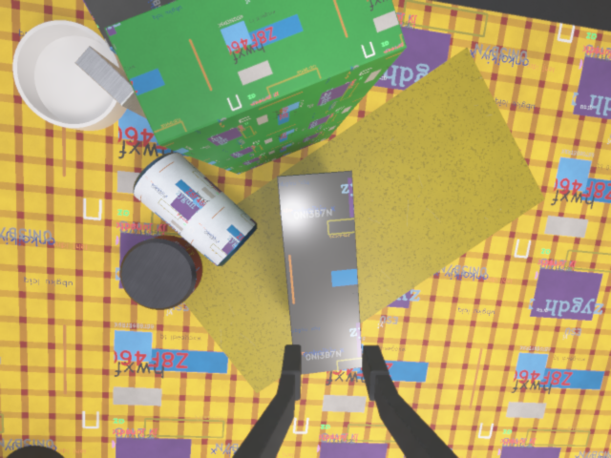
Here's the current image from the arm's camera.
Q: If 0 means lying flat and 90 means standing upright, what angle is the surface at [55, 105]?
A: About 0 deg
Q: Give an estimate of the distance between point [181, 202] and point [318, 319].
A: About 0.18 m
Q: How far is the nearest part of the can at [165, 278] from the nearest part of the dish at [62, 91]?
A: About 0.13 m
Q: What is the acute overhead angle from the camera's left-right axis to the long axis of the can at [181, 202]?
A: About 44 deg
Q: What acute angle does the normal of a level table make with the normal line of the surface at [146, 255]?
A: About 0 deg
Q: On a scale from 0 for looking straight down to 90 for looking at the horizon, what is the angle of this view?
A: About 9 deg
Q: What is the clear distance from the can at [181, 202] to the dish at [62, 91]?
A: About 0.08 m
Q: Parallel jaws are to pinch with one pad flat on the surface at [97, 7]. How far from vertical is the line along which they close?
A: About 0 deg
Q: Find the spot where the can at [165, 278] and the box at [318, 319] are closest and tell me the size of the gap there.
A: About 0.10 m
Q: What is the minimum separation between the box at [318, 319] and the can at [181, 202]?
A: About 0.03 m
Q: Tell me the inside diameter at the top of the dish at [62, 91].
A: About 0.10 m
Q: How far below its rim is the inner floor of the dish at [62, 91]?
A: About 0.02 m
